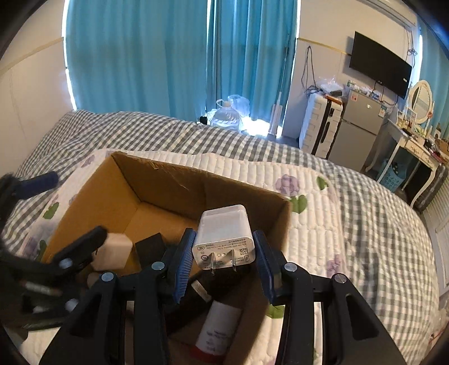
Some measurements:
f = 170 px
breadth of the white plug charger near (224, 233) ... 3.7 cm.
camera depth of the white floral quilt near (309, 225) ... 23.5 cm.
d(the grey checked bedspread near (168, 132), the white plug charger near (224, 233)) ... 36.1 cm.
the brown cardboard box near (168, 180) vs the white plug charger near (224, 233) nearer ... The white plug charger.
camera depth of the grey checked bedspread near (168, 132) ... 39.6 cm.
